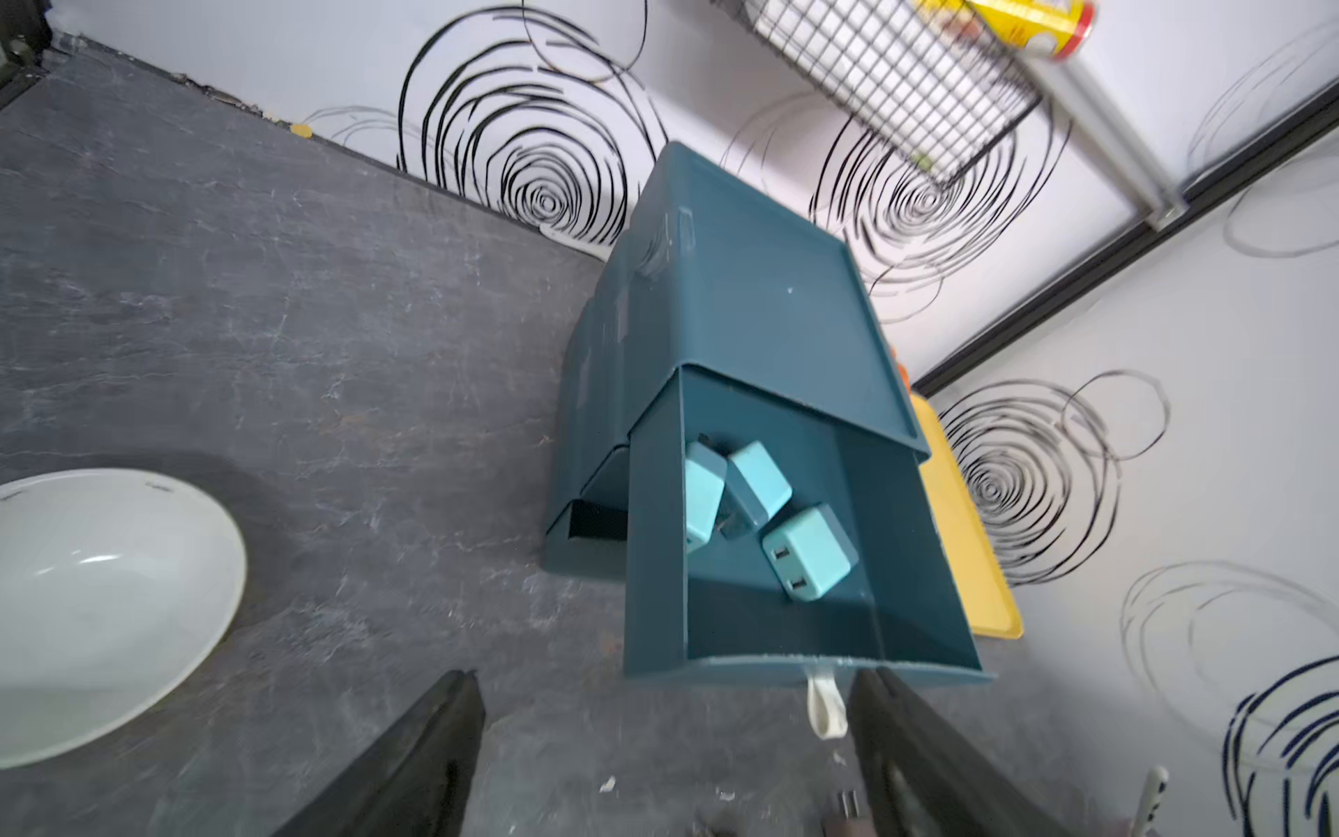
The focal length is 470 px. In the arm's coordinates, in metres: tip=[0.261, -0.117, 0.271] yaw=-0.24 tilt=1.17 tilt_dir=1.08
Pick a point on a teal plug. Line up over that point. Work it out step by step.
Teal plug: at (811, 550)
Where the gripper would land: (441, 759)
Error right in the picture ~ 0.150 m
Error up in the picture ~ 0.089 m
Picture right, in the arm's axes = (cos(yaw), sin(yaw)) = (cos(-0.24), sin(-0.24)) = (0.971, -0.238)
Picture up, in the arm's axes = (-sin(yaw), cos(yaw)) = (0.238, 0.971)
Move = error right * picture right + error up * picture up = 0.150 * (0.971, -0.238) + 0.089 * (0.238, 0.971) = (0.167, 0.051) m
New position = tip + move = (0.261, -0.117) + (0.167, 0.051) = (0.428, -0.066) m
Length of the move = sqrt(0.167**2 + 0.051**2) = 0.175 m
Lined up already (within 0.02 m)? 0.175 >= 0.02, so no
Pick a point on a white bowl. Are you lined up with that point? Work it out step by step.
White bowl: at (123, 553)
Where the gripper would land: (441, 759)
Error right in the picture ~ -0.180 m
Error up in the picture ~ 0.079 m
Picture right, in the arm's axes = (cos(yaw), sin(yaw)) = (cos(-0.24), sin(-0.24)) = (0.971, -0.238)
Picture up, in the arm's axes = (-sin(yaw), cos(yaw)) = (0.238, 0.971)
Move = error right * picture right + error up * picture up = -0.180 * (0.971, -0.238) + 0.079 * (0.238, 0.971) = (-0.156, 0.120) m
New position = tip + move = (0.261, -0.117) + (-0.156, 0.120) = (0.105, 0.003) m
Length of the move = sqrt((-0.156)**2 + 0.120**2) = 0.197 m
Lined up (within 0.02 m)? 0.197 >= 0.02, so no
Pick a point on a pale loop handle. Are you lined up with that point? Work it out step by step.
Pale loop handle: at (825, 699)
Where the gripper would land: (441, 759)
Error right in the picture ~ 0.133 m
Error up in the picture ~ 0.016 m
Picture right, in the arm's axes = (cos(yaw), sin(yaw)) = (cos(-0.24), sin(-0.24)) = (0.971, -0.238)
Picture up, in the arm's axes = (-sin(yaw), cos(yaw)) = (0.238, 0.971)
Move = error right * picture right + error up * picture up = 0.133 * (0.971, -0.238) + 0.016 * (0.238, 0.971) = (0.133, -0.016) m
New position = tip + move = (0.261, -0.117) + (0.133, -0.016) = (0.394, -0.133) m
Length of the move = sqrt(0.133**2 + (-0.016)**2) = 0.134 m
Lined up (within 0.02 m)? 0.134 >= 0.02, so no
